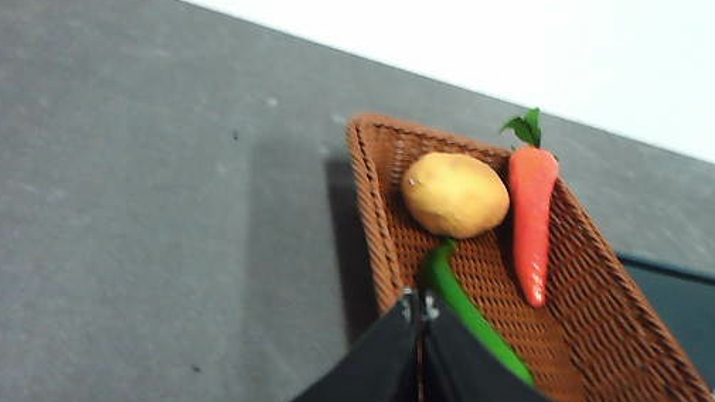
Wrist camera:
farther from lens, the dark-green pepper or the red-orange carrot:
red-orange carrot
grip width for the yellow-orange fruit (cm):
8.1
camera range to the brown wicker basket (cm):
40.8
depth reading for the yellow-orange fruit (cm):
45.4
